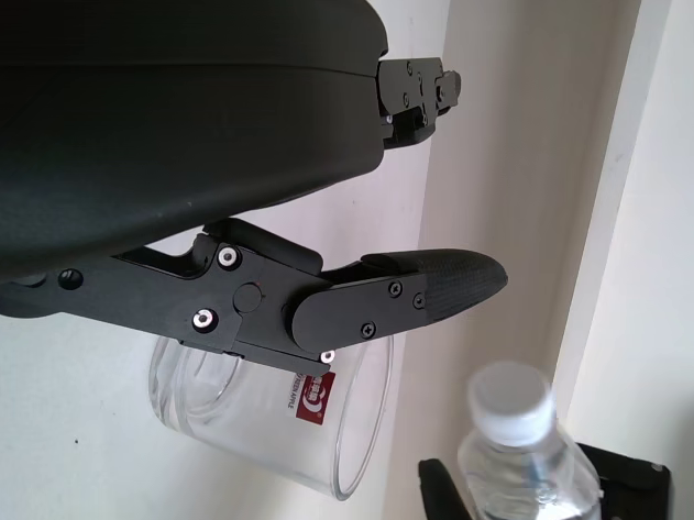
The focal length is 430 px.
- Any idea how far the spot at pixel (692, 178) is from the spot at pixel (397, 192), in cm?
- about 32.3 cm
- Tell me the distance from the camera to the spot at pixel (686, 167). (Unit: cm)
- about 47.0 cm
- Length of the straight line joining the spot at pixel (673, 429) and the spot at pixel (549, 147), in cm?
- about 37.6 cm
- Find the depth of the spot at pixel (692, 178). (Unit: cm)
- about 47.0 cm
